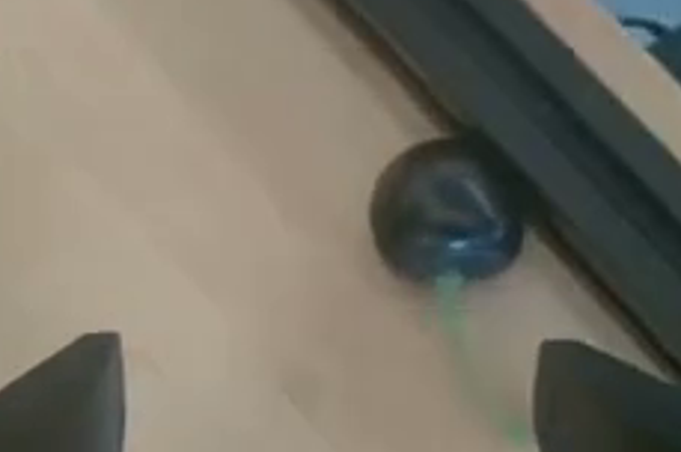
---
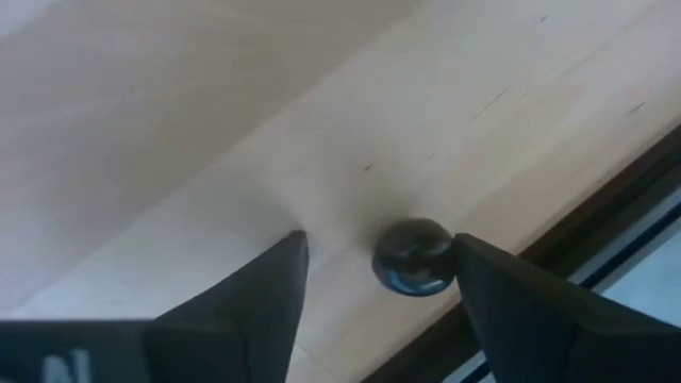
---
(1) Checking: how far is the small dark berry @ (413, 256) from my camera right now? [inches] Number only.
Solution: 3.6
